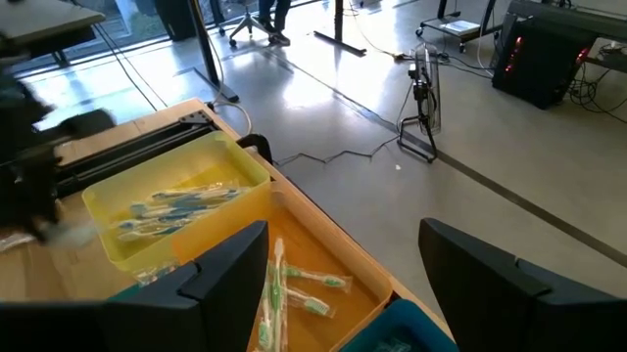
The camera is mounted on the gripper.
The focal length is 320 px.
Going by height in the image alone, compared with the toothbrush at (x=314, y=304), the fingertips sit higher.
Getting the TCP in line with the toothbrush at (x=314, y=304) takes 1.7 centimeters to the left and 24.7 centimeters down.
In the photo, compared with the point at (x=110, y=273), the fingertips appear higher.
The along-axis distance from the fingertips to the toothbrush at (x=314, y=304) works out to 23.2 centimeters.
